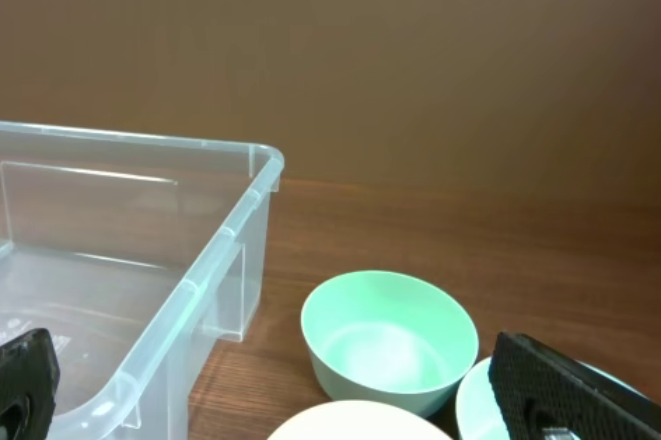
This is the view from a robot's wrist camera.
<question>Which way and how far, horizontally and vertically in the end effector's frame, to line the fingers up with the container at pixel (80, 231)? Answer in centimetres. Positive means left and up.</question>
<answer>20.5, -15.6</answer>
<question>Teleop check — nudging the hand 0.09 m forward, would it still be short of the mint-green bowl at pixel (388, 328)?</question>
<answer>yes</answer>
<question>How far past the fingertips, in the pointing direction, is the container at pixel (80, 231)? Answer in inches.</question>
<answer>12.4</answer>
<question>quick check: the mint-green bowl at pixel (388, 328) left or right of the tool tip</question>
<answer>right</answer>
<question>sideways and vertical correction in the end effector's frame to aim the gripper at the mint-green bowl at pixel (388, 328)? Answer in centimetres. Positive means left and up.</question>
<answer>-8.1, -18.3</answer>
